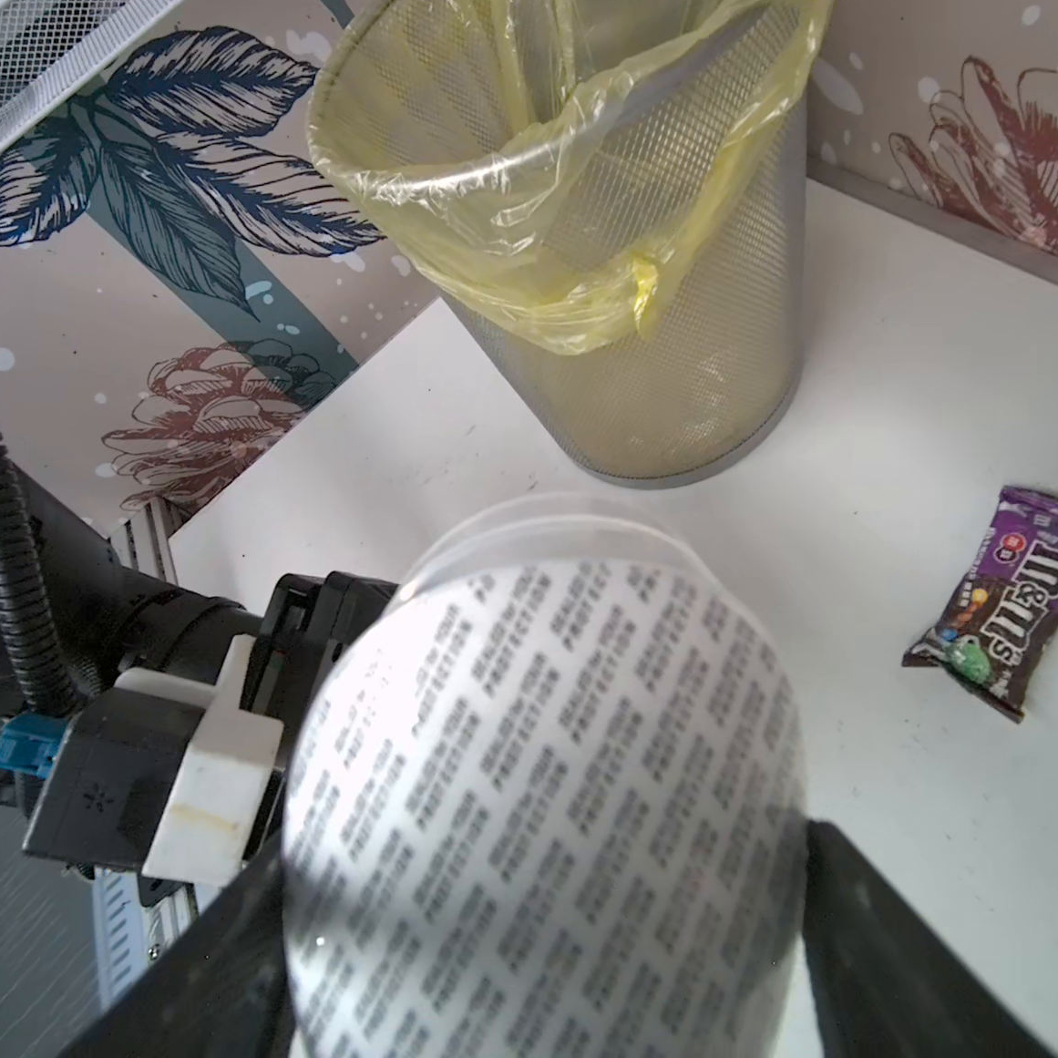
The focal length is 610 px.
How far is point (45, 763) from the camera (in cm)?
14.7
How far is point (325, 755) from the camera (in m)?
0.078
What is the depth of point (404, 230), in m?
0.267
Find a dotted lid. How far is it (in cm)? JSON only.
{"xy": [539, 800], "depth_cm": 7.3}
